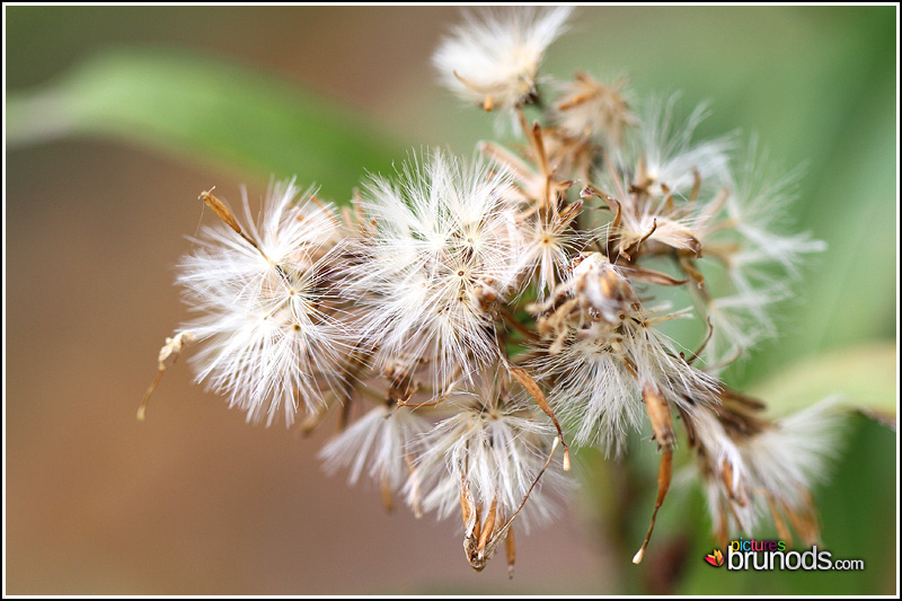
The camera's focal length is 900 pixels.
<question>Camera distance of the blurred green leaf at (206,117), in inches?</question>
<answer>3.0</answer>
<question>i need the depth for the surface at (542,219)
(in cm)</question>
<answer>5.4</answer>
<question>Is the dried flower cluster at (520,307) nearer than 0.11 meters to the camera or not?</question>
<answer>Yes.</answer>
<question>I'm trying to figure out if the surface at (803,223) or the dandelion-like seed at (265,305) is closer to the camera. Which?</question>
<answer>dandelion-like seed at (265,305)</answer>
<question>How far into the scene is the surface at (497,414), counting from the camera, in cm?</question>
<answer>5.5</answer>
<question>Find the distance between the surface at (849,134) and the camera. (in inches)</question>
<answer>3.5</answer>
